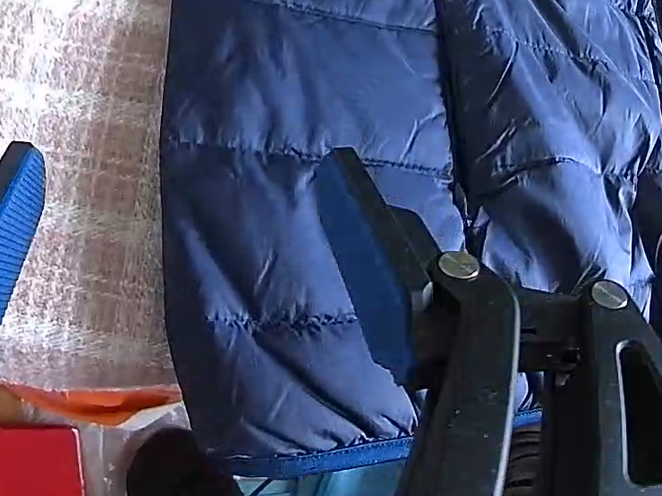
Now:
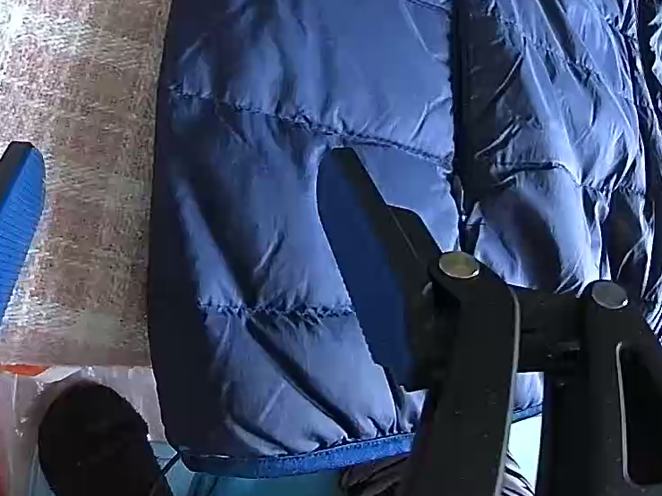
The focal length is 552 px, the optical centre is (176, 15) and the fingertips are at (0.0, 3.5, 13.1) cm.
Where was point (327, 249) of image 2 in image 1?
[329, 260]
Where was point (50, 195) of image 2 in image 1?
[79, 237]
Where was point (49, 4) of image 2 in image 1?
[66, 81]
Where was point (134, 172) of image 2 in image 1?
[151, 213]
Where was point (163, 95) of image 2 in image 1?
[164, 145]
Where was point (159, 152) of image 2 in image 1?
[164, 193]
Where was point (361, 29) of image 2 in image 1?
[344, 62]
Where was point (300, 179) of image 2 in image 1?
[290, 202]
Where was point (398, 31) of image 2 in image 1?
[382, 59]
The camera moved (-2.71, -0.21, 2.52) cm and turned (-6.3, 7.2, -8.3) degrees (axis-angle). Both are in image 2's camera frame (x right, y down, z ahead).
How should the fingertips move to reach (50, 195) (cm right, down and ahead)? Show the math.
Match in image 1: (79, 237)
Lens distortion: noticeable, but triangulation still works here
Corrected for the turn = (79, 237) rotated by (6.3, -7.2, 8.3) degrees = (-16, 154)
Parallax in x = -16 − 50 = -66 px
Pixels from centre = -16 − 176 = -192 px
Depth = (focal length × move right − pixels from centre × move ahead) / parallax = (552 × (-2.71) − (-192) × 2.52) / (-66) = (-1495.92 − (-483.84)) / (-66) = -1012.08 / (-66) = 15.3 cm
Right of the camera ≈ -3.7 cm
Down from the camera ≈ 5.2 cm
Offset = (right, down, depth) − fingertips = (-3.7, 5.2, 15.3) − (0.0, 3.5, 13.1) = (-3.7, 1.7, 2.2) cm
Between the fingers? no
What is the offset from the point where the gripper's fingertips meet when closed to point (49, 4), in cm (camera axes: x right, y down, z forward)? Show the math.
Match in image 1: (66, 81)
Lens distortion: small
Corrected for the turn = (66, 81) rotated by (6.3, -7.2, 8.3) degrees = (-12, -1)
Parallax in x = -12 − 49 = -61 px
Pixels from centre = -12 − 176 = -188 px
Depth = (focal length × move right − pixels from centre × move ahead) / parallax = (552 × (-2.71) − (-188) × 2.52) / (-61) = (-1495.92 − (-473.76)) / (-61) = -1022.16 / (-61) = 16.8 cm
Right of the camera = (x − centre x) × depth / focal length = (49 − 176) × 16.8 / 552 = -3.9 cm
Down from the camera = (y − centre y) × depth / focal length = (4 − 15) × 16.8 / 552 = -0.3 cm
Offset = (right, down, depth) − fingertips = (-3.9, -0.3, 16.8) − (0.0, 3.5, 13.1) = (-3.9, -3.8, 3.7) cm
Between the fingers? no
